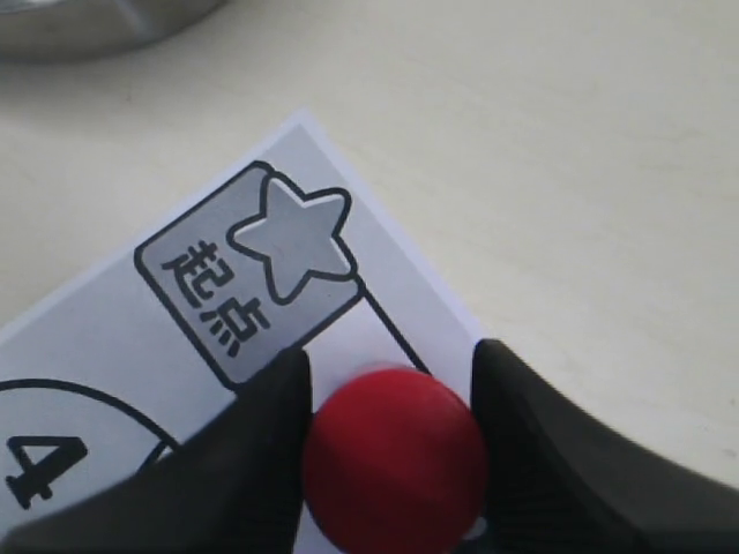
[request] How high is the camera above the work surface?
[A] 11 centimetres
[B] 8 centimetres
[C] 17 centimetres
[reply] [C] 17 centimetres
